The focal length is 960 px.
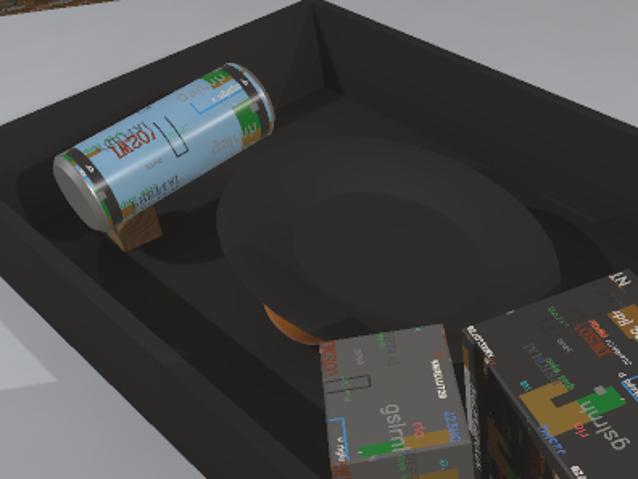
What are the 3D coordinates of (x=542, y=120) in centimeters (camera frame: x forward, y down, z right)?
(59.9, -7.6, 14.1)

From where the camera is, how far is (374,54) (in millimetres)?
714

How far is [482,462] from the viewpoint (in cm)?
32.6

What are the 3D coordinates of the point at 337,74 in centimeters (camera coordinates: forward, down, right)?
(76.8, -13.0, 1.5)

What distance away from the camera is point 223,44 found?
28.20 inches

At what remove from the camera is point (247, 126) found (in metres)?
0.629

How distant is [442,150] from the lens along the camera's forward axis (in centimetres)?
69.1

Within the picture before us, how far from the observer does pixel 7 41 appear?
37.28 inches

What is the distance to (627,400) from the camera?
267 mm

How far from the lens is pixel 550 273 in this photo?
511mm

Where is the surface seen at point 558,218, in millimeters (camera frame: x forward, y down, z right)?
(607, -14, 154)

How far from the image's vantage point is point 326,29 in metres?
0.751
